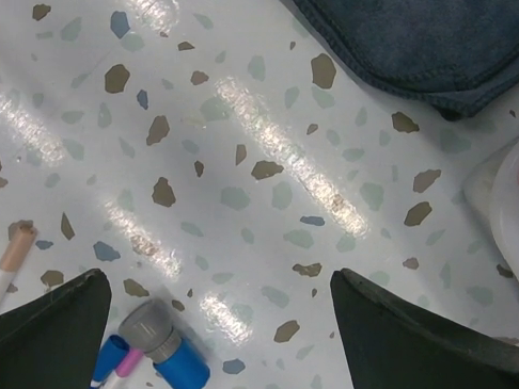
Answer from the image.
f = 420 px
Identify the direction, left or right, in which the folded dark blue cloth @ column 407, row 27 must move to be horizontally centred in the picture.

Left.

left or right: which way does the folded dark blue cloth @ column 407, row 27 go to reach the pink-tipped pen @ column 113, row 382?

Left.

